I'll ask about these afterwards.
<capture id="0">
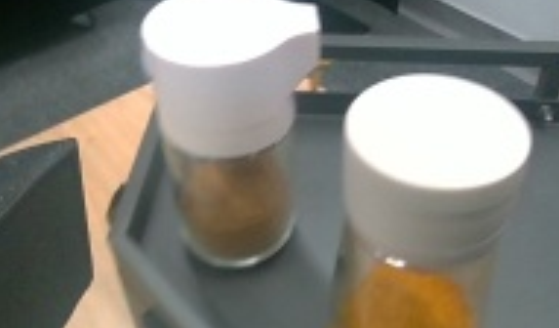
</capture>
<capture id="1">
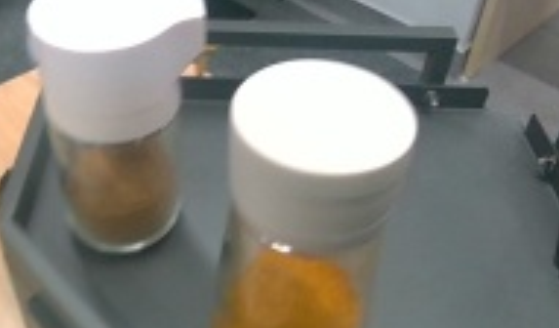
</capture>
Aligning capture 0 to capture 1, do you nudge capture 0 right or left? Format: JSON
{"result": "left"}
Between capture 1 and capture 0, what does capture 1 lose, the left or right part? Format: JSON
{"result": "left"}
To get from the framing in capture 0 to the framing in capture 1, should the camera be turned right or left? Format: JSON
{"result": "right"}
